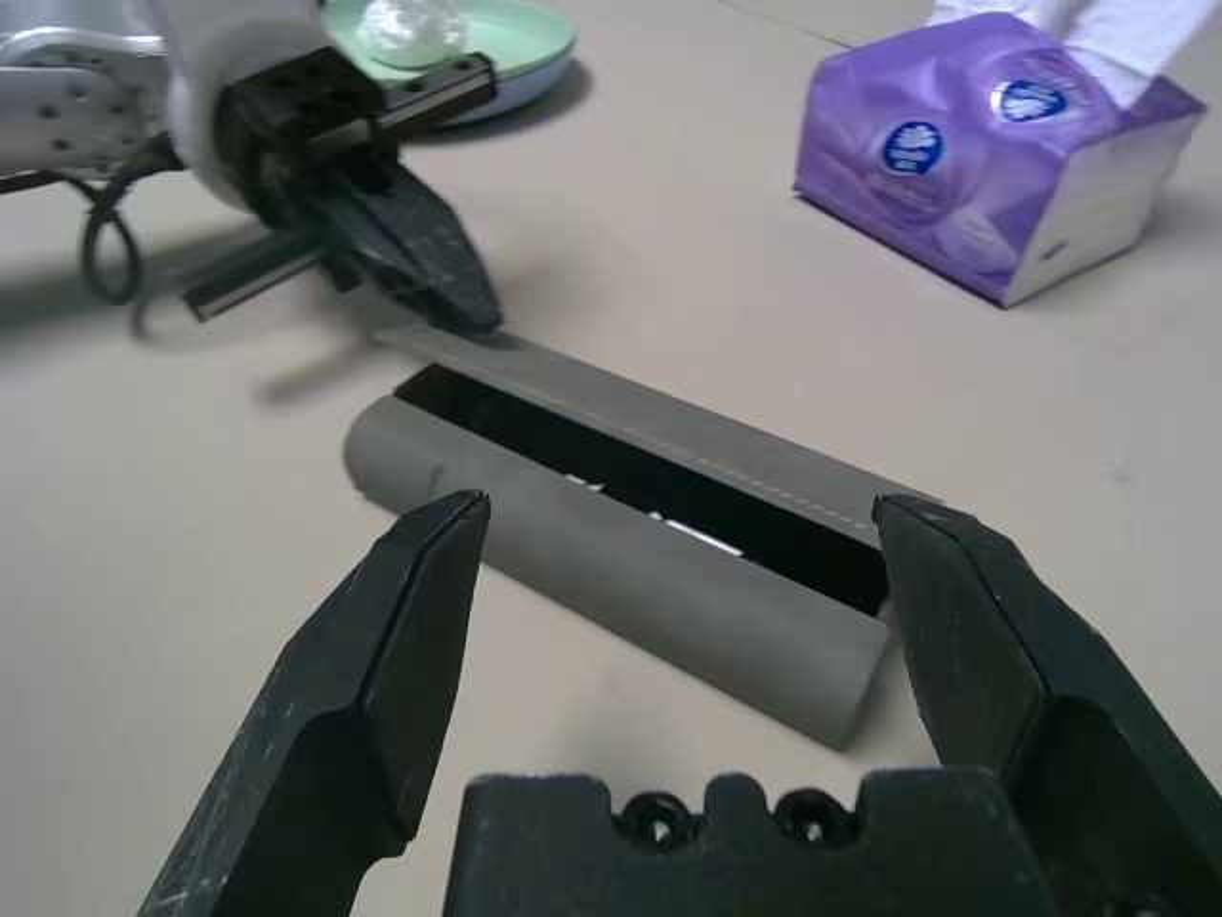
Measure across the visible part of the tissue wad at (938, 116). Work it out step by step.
True size ≈ 14.6 cm
Opposite edges: (829, 59), (1142, 223)
Size in pixels = √((1142 − 829)² + (223 − 59)²) = 353 px
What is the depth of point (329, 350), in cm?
27.5
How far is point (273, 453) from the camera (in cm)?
23.8
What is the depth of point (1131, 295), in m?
0.30
